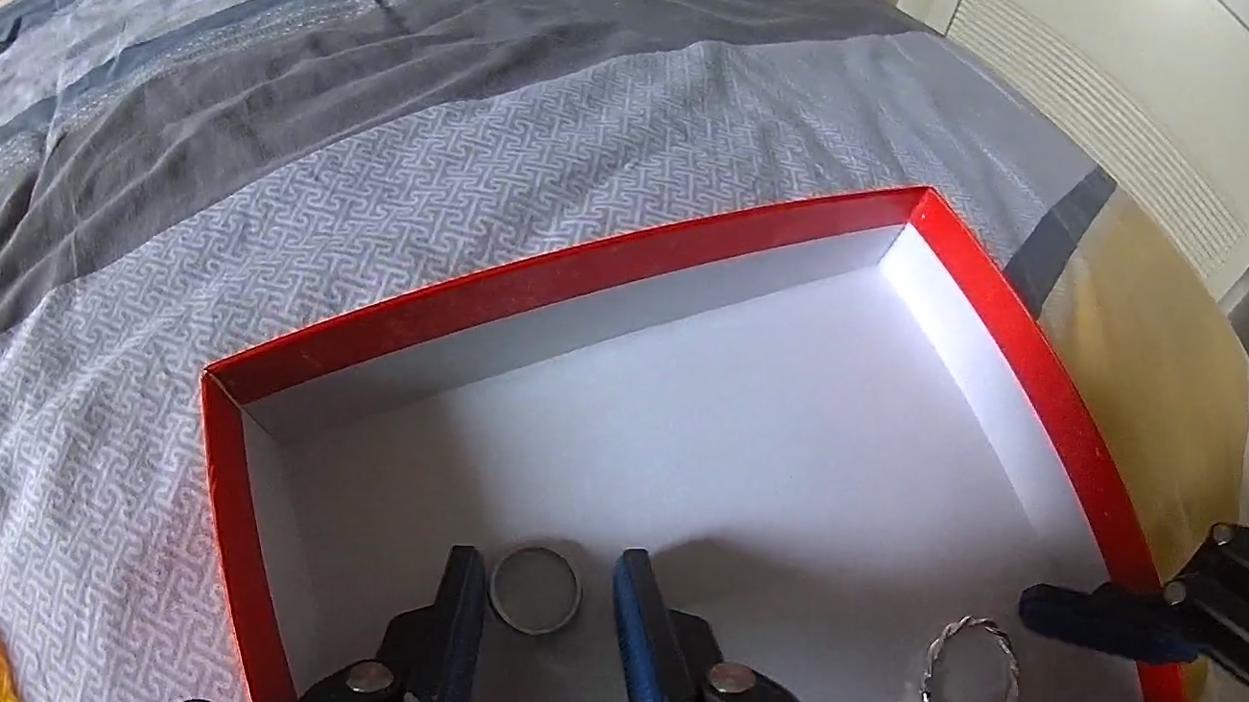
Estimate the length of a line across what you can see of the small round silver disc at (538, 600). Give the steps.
Physical span ≈ 2.0 cm
Edges: (513, 551), (554, 632)
Span in the image = √((554 − 513)² + (632 − 551)²) = 91 px
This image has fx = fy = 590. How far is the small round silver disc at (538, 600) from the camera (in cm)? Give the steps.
Distance from the camera = focal length × physical span / span in the image = 590 × 2.0 / 91 = 13.0 cm
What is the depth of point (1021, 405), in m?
0.136
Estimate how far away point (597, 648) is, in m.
0.119
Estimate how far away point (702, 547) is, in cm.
13.1
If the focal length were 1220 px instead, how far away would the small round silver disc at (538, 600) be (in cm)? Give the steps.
Distance from the camera = focal length × physical span / span in the image = 1220 × 2.0 / 91 = 26.8 cm
